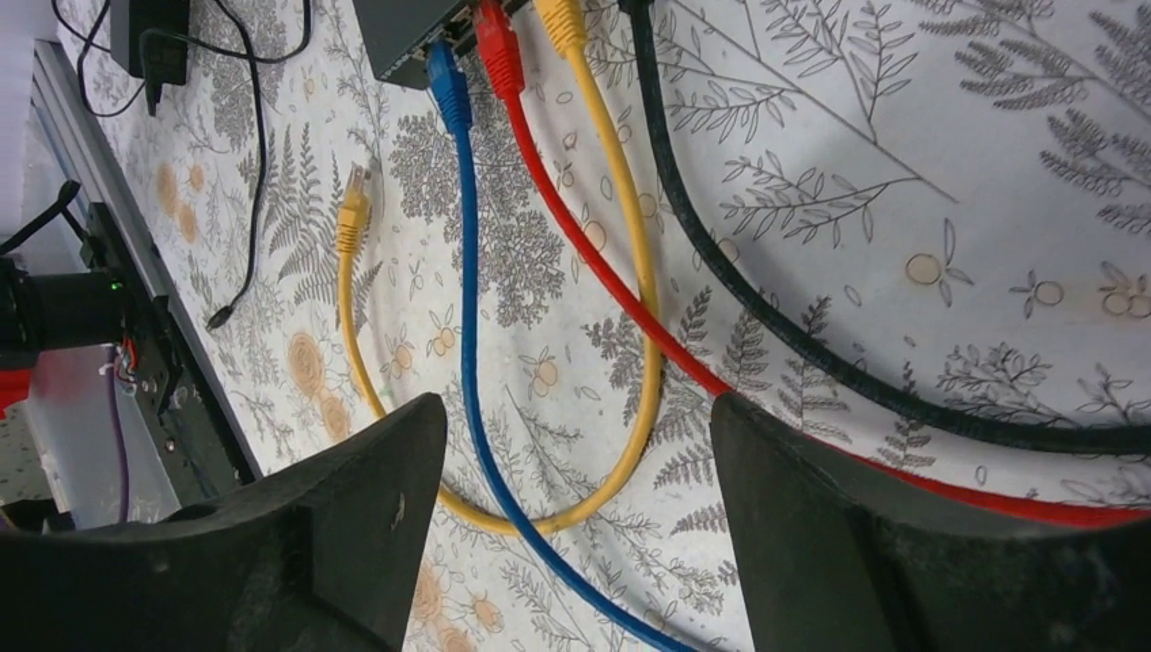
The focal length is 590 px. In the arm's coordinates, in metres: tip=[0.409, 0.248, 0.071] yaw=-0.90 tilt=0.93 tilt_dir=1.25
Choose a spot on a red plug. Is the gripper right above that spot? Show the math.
Red plug: pixel (496, 48)
Spot straight below the gripper: (678, 368)
Error right in the picture ≈ -0.071 m
Error up in the picture ≈ 0.113 m
Picture right, in the arm's axes = (cos(yaw), sin(yaw)) = (cos(-0.90), sin(-0.90)) = (0.622, -0.783)
Picture up, in the arm's axes = (-sin(yaw), cos(yaw)) = (0.783, 0.622)
Move = error right × picture right + error up × picture up = -0.071 × (0.622, -0.783) + 0.113 × (0.783, 0.622) = (0.044, 0.126) m
Target = tip + move = (0.409, 0.248) + (0.044, 0.126) = (0.453, 0.374) m
Length of the move = √(0.044² + 0.126²) = 0.133 m
Lined up (within 0.02 m)? 0.133 ≥ 0.02, so no
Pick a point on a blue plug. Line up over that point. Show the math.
Blue plug: pixel (445, 75)
Spot straight below the gripper: (678, 368)
Error right in the picture ≈ -0.098 m
Error up in the picture ≈ 0.107 m
Picture right, in the arm's axes = (cos(yaw), sin(yaw)) = (cos(-0.90), sin(-0.90)) = (0.622, -0.783)
Picture up, in the arm's axes = (-sin(yaw), cos(yaw)) = (0.783, 0.622)
Move = error right × picture right + error up × picture up = -0.098 × (0.622, -0.783) + 0.107 × (0.783, 0.622) = (0.023, 0.143) m
Target = tip + move = (0.409, 0.248) + (0.023, 0.143) = (0.432, 0.391) m
Length of the move = √(0.023² + 0.143²) = 0.145 m
Lined up to begin with (within 0.02 m)? 0.145 ≥ 0.02, so no
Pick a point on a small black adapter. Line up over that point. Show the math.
Small black adapter: pixel (149, 34)
Spot straight below the gripper: (678, 368)
Error right in the picture ≈ -0.365 m
Error up in the picture ≈ 0.177 m
Picture right, in the arm's axes = (cos(yaw), sin(yaw)) = (cos(-0.90), sin(-0.90)) = (0.622, -0.783)
Picture up, in the arm's axes = (-sin(yaw), cos(yaw)) = (0.783, 0.622)
Move = error right × picture right + error up × picture up = -0.365 × (0.622, -0.783) + 0.177 × (0.783, 0.622) = (-0.088, 0.396) m
Target = tip + move = (0.409, 0.248) + (-0.088, 0.396) = (0.321, 0.644) m
Length of the move = √((-0.088)² + 0.396²) = 0.406 m
Lined up to begin with (within 0.02 m)? 0.406 ≥ 0.02, so no
